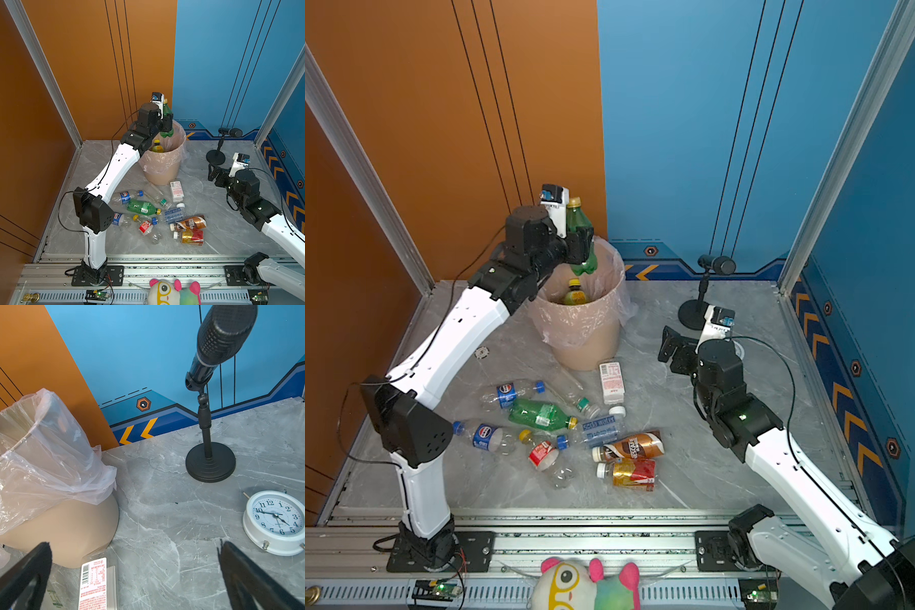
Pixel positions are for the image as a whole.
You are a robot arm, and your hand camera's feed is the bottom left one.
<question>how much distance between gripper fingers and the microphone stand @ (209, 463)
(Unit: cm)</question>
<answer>36.2 centimeters.</answer>
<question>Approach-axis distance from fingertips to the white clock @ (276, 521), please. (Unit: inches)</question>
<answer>5.2 inches.</answer>
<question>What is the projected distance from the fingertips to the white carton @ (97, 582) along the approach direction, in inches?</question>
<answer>4.4 inches.</answer>
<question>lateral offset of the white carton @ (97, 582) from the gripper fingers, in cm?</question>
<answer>6.2 centimeters left.</answer>
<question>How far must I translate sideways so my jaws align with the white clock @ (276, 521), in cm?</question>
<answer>22.7 centimeters right.</answer>
